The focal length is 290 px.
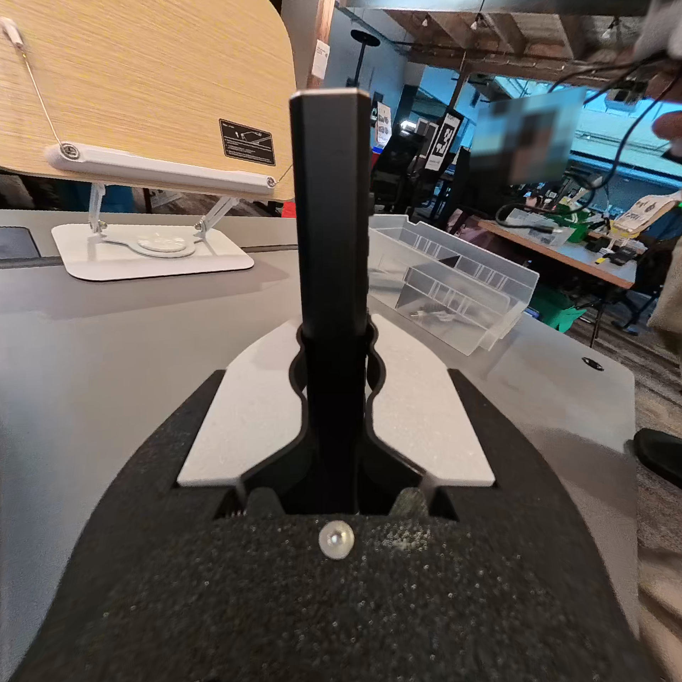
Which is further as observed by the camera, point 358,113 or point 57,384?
point 57,384

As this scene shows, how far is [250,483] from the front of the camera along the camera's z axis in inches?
2.46

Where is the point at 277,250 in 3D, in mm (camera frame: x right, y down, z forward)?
(-120, -169, 536)

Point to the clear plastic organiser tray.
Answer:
[461,280]

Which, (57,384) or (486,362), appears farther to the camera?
(486,362)

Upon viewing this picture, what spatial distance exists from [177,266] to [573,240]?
100.42 inches

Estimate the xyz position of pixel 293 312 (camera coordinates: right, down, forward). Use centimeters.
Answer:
(-6.4, -3.9, 38.2)

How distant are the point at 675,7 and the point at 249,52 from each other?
40.1 cm

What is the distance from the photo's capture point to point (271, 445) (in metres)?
0.069

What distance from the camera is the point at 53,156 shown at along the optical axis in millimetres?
234

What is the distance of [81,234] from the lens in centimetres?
38.8

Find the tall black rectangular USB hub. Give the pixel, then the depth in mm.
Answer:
(330, 222), 89 mm

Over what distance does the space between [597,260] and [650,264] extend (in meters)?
2.240

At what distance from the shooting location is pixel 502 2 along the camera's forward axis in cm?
322.2

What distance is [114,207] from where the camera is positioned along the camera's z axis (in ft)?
5.878

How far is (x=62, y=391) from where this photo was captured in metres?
0.213

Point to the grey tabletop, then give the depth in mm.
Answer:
(111, 369), 239 mm

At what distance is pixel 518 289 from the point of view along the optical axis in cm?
50.7

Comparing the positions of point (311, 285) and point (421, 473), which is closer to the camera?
point (421, 473)

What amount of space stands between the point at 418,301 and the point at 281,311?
0.201 m
